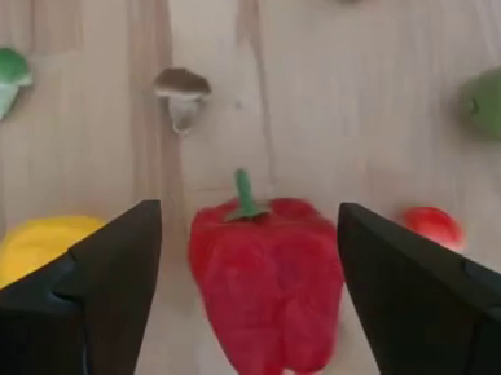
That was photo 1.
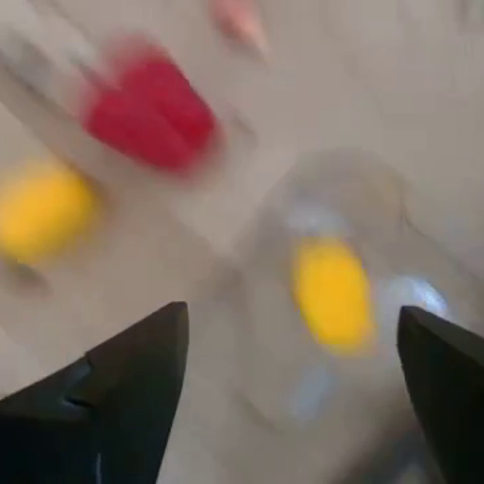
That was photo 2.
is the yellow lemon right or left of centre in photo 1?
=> left
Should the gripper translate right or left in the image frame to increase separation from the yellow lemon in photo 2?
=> left
